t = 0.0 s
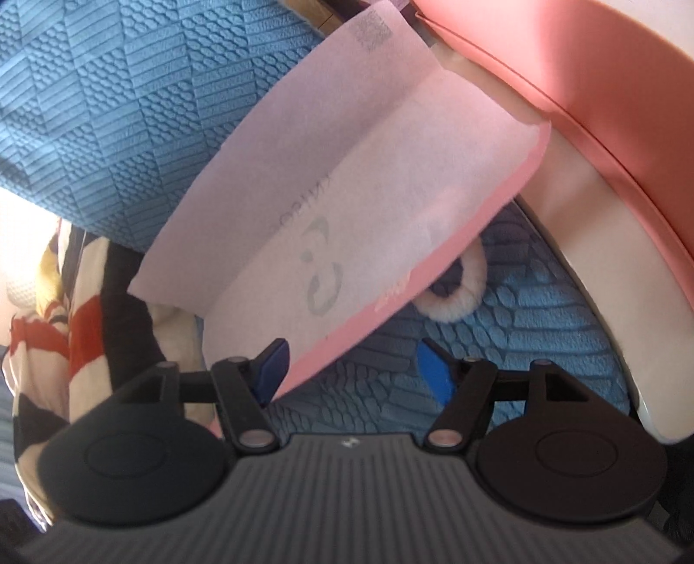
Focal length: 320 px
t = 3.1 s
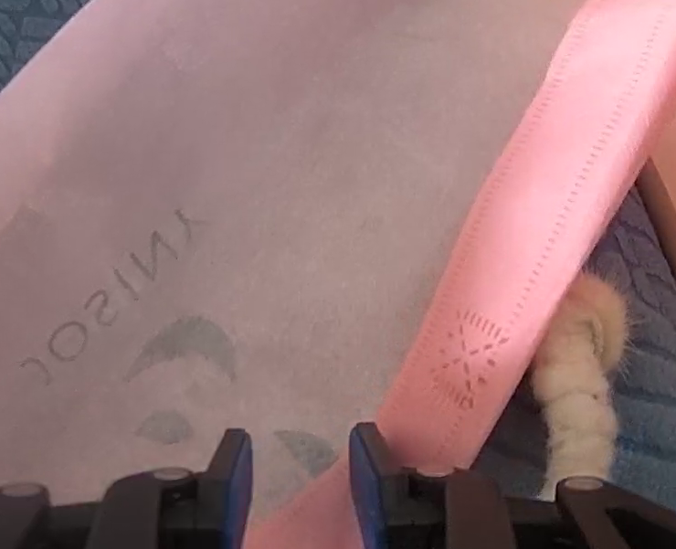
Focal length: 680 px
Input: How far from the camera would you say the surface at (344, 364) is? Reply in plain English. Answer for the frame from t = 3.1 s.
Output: Estimated at 17.1 cm.
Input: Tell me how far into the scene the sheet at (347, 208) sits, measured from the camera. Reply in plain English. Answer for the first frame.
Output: Roughly 25.0 cm from the viewpoint.
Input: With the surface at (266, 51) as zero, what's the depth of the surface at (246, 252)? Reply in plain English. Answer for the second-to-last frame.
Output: The surface at (246, 252) sits 8.2 cm further back.
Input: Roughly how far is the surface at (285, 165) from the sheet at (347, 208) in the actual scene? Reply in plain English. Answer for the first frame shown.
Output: 8.3 cm or so.
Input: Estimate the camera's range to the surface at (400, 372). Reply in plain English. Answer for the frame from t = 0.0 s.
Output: The camera is 18.4 cm from the surface at (400, 372).
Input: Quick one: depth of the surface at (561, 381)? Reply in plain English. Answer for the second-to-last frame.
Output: 7.4 cm, roughly.
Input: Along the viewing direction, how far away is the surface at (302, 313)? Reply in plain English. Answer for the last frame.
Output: 18.5 cm or so.
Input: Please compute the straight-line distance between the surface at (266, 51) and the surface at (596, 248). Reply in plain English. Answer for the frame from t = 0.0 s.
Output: 30.8 cm or so.
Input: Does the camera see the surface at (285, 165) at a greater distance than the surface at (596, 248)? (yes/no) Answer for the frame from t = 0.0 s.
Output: Yes
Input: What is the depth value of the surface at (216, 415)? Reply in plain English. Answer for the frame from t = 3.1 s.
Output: The surface at (216, 415) sits about 17.8 cm away.
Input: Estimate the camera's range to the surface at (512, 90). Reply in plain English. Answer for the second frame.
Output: Depth: 20.1 cm.
